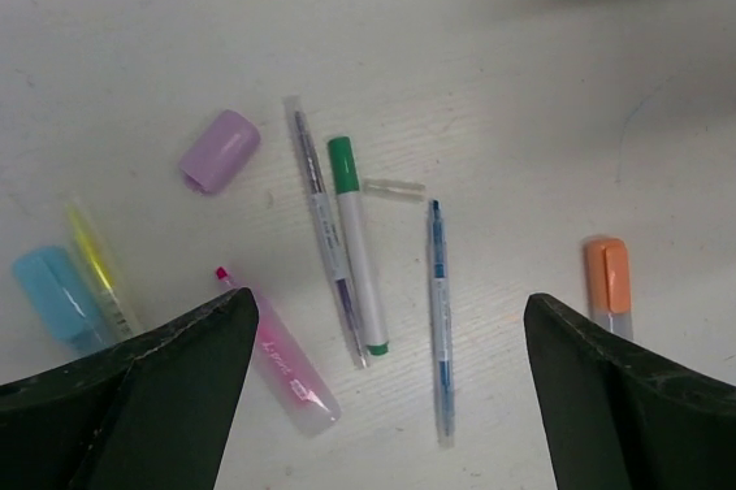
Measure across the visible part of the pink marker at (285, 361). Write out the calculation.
Actual size ≈ 2.4 cm
Endpoints: (264, 377), (301, 351)
Apparent size = √((301 - 264)² + (377 - 351)²) = 45 px
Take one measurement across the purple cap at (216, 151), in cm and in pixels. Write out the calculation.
Actual size ≈ 2.4 cm
Endpoints: (201, 137), (239, 171)
Apparent size = √((239 - 201)² + (171 - 137)²) = 51 px
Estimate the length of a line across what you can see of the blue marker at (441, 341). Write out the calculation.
Actual size ≈ 14.6 cm
Endpoints: (435, 200), (446, 444)
Apparent size = √((446 - 435)² + (444 - 200)²) = 244 px
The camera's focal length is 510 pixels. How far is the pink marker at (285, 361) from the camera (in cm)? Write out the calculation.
Distance = focal length · actual size / apparent size = 510 · 2.4 / 45 = 27.2 cm
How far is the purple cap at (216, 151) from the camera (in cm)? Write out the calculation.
Distance = focal length · actual size / apparent size = 510 · 2.4 / 51 = 24.0 cm
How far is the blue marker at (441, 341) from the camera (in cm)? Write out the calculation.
Distance = focal length · actual size / apparent size = 510 · 14.6 / 244 = 30.5 cm
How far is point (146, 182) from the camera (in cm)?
26.4
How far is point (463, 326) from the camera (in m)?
0.306
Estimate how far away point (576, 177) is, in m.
0.321
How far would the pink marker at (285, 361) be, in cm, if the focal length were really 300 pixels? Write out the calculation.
Distance = focal length · actual size / apparent size = 300 · 2.4 / 45 = 16.0 cm
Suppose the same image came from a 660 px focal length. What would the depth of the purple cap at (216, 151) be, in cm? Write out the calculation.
Distance = focal length · actual size / apparent size = 660 · 2.4 / 51 = 31.1 cm
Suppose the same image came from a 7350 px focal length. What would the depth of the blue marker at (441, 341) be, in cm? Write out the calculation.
Distance = focal length · actual size / apparent size = 7350 · 14.6 / 244 = 439.8 cm
